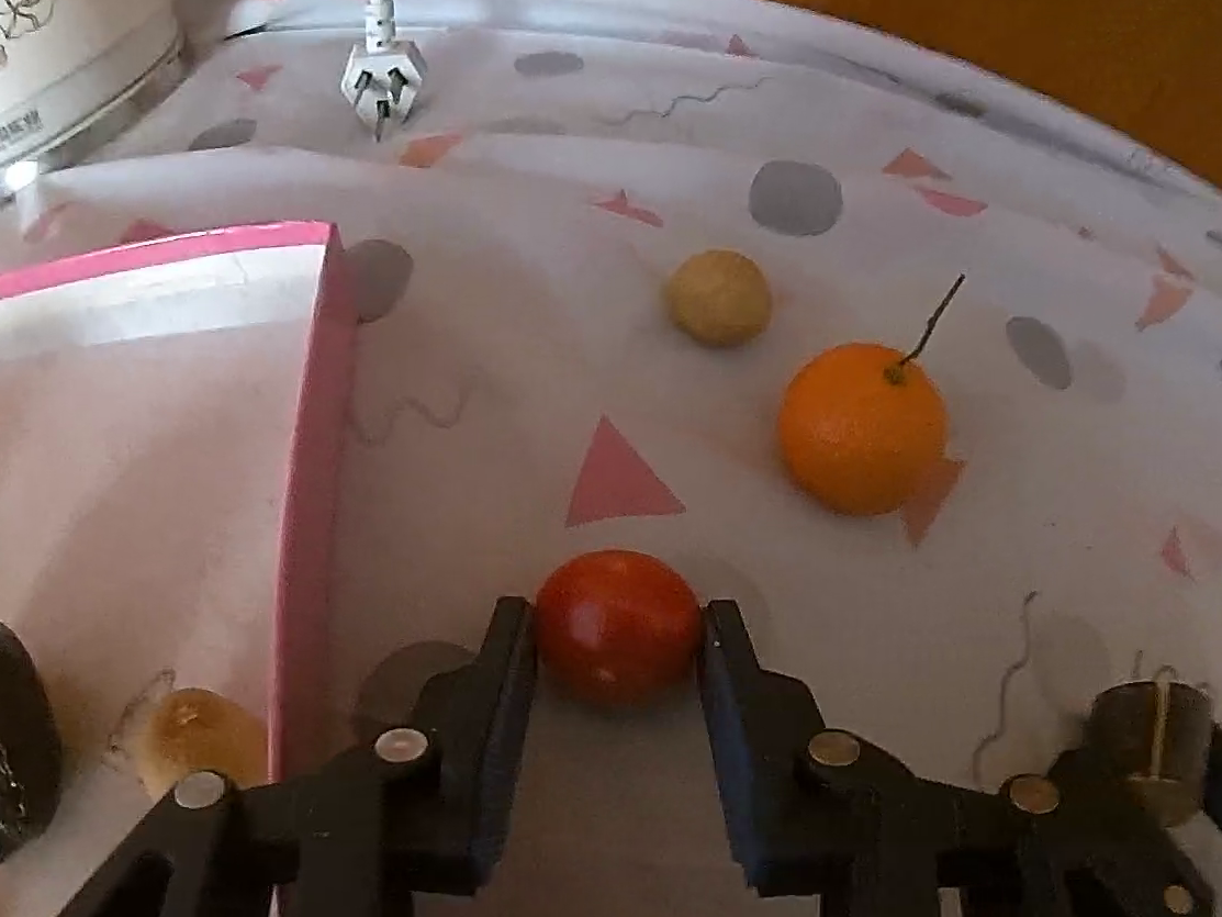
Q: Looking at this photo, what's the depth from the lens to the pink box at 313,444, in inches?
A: 4.9in
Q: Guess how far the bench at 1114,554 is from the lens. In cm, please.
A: 15.7cm
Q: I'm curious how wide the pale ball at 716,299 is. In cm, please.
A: 2.9cm
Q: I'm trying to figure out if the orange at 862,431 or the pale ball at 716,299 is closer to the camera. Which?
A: The orange
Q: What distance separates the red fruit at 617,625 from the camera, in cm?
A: 10.9cm
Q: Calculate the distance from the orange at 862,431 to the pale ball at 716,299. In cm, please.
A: 5.2cm
